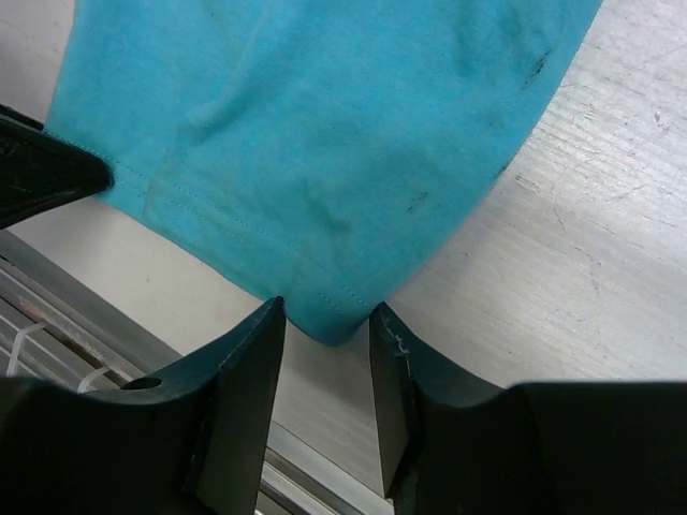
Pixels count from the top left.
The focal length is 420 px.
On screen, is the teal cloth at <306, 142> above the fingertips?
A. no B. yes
B. yes
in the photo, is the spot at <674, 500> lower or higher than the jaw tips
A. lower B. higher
A. lower
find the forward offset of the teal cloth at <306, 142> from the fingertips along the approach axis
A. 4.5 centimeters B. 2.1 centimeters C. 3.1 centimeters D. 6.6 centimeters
A. 4.5 centimeters
